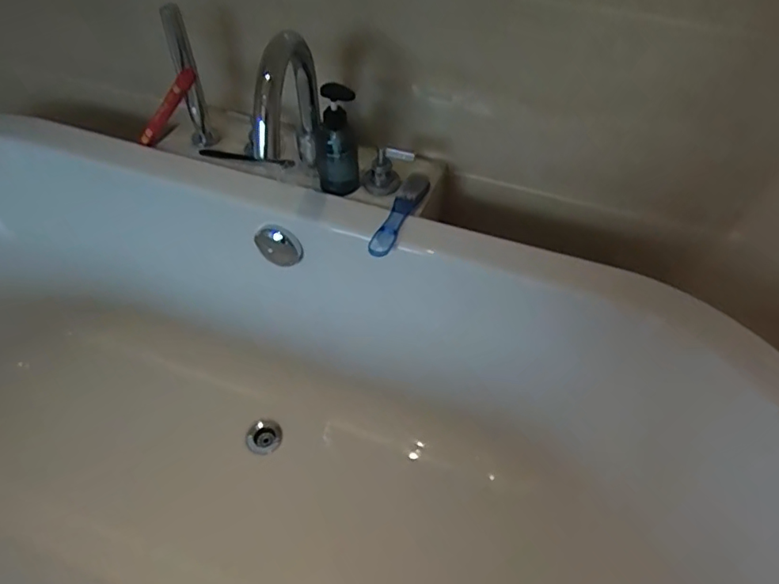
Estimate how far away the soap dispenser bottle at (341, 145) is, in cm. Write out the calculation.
Edge pixels: (334, 82), (339, 196)
True size ≈ 16.8 cm
Size in pixels = √((339 − 334)² + (196 − 82)²) = 114 px
Focal length ≈ 550 px
Distance = focal length × true size / size in pixels = 550 × 16.8 / 114 = 81.1 cm
